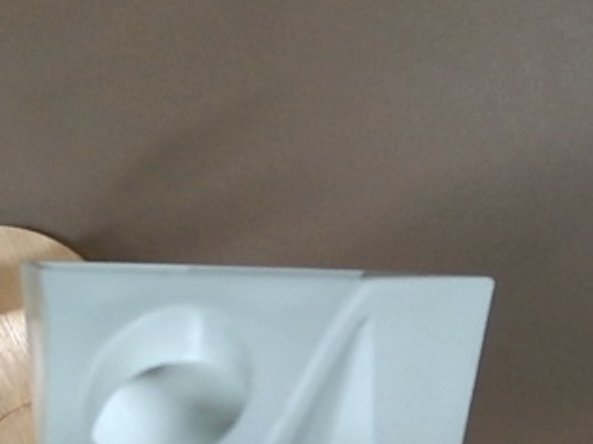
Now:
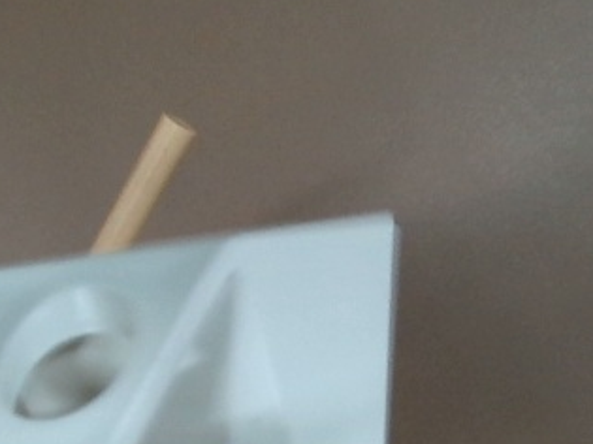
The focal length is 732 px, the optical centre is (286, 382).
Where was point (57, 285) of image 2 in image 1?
moved
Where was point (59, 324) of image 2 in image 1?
moved
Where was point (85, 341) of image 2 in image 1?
moved
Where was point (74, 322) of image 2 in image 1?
moved
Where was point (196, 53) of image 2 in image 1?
out of view
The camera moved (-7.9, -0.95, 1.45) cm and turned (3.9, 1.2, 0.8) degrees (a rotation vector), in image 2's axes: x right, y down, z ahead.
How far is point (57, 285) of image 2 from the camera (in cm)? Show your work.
Same point in image 1: it moved, so can't triangulate
Depth ≈ 11.3 cm
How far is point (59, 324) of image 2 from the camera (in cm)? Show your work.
Same point in image 1: it moved, so can't triangulate
Depth ≈ 10.9 cm
